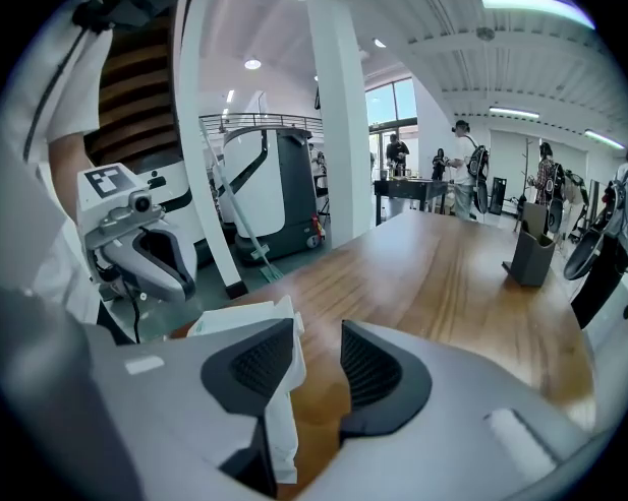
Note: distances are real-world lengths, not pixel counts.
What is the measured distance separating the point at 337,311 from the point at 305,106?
26.929 ft

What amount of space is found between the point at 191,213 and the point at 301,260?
1029 millimetres

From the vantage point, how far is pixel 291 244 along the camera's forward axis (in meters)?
1.28

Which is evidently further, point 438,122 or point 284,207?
point 438,122

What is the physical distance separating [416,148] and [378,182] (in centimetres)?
502.4

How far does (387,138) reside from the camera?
481.9 cm

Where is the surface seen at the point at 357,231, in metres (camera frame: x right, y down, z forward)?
(0.314, -0.138, 1.068)

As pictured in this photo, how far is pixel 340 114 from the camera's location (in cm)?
73.0

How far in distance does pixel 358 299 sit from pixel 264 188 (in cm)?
105.0

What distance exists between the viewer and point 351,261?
0.34 metres

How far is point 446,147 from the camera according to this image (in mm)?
3138

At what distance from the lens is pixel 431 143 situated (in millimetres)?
3458

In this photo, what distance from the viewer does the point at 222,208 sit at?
1.55 m

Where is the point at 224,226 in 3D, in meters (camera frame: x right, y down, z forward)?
(-1.016, -0.271, 1.587)

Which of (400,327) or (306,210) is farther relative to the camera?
(306,210)

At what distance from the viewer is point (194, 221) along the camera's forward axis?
111.7 cm

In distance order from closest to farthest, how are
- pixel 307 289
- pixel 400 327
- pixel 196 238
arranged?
pixel 400 327 < pixel 307 289 < pixel 196 238
